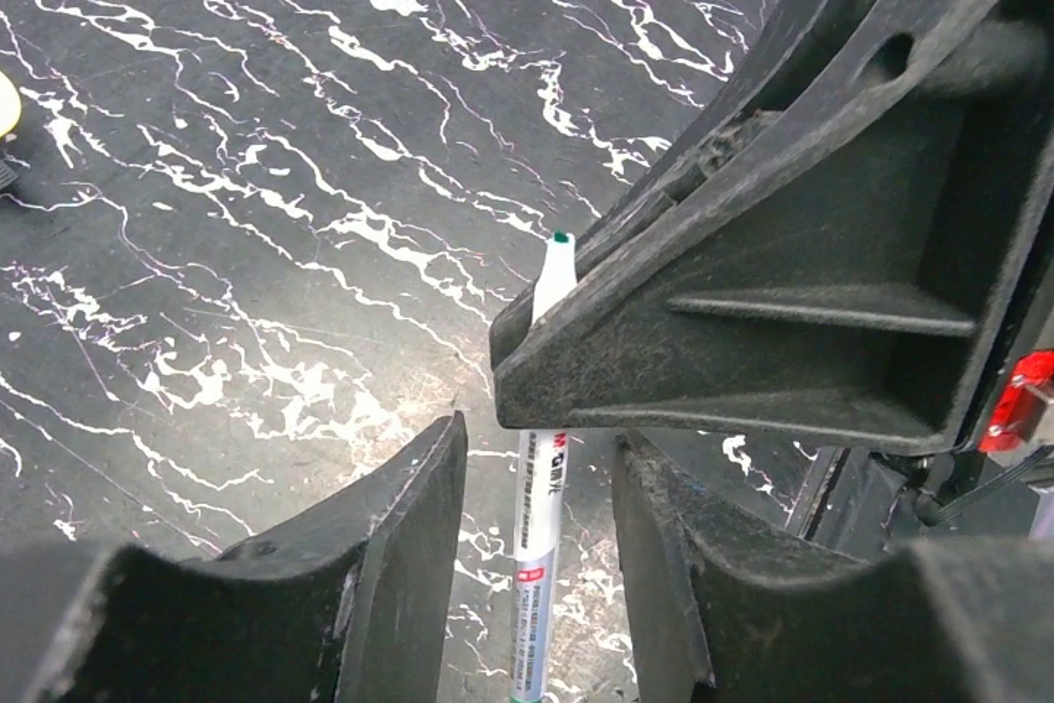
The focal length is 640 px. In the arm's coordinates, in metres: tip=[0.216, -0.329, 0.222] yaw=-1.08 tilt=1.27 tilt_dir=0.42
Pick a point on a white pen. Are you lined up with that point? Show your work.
White pen: pixel (543, 443)
Spot straight below the gripper: (535, 437)
Gap right in the image: about -0.003 m
Gap up in the image: about -0.008 m
Image right, in the arm's axes = (cos(yaw), sin(yaw)) = (cos(-1.08), sin(-1.08)) = (0.471, -0.882)
Image up, in the arm's axes = (-sin(yaw), cos(yaw)) = (0.882, 0.471)
Move = gap right * image right + gap up * image up = -0.003 * (0.471, -0.882) + (-0.008) * (0.882, 0.471) = (-0.008, -0.001) m
New position = tip + move = (0.216, -0.329) + (-0.008, -0.001) = (0.208, -0.330) m
Distance to move = sqrt((-0.008)^2 + (-0.001)^2) = 0.008 m
Lined up (within 0.02 m)? 0.008 < 0.02, so yes
